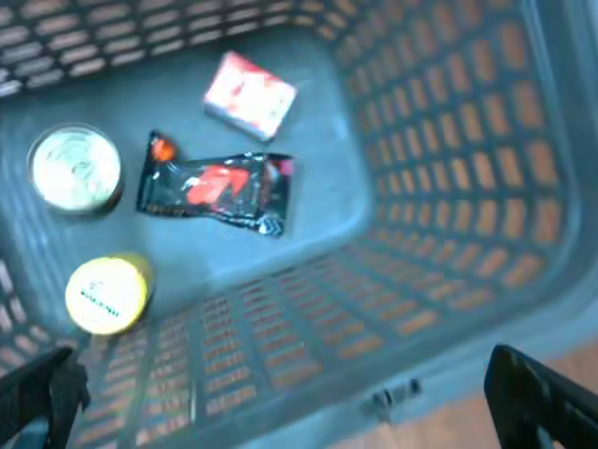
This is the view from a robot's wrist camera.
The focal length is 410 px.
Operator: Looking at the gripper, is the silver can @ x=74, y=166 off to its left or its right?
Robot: left
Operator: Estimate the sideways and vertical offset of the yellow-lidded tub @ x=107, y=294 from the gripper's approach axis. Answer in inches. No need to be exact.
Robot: left by 5 in, down by 4 in
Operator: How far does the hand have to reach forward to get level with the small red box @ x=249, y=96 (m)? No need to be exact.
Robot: roughly 0.32 m
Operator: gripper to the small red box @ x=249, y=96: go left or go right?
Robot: left
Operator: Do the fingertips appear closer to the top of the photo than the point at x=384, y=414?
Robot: yes
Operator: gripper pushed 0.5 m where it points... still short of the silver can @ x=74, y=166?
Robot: no
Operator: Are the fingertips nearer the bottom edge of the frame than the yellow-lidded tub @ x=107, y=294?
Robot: yes
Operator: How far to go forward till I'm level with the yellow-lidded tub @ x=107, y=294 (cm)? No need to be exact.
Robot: roughly 18 cm
